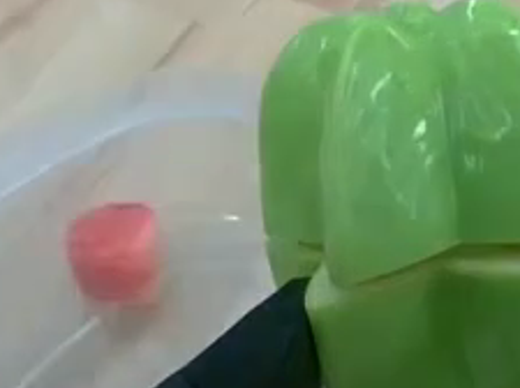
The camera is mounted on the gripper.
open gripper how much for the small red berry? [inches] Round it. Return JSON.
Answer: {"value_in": 1}
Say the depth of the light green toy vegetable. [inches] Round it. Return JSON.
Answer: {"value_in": 4}
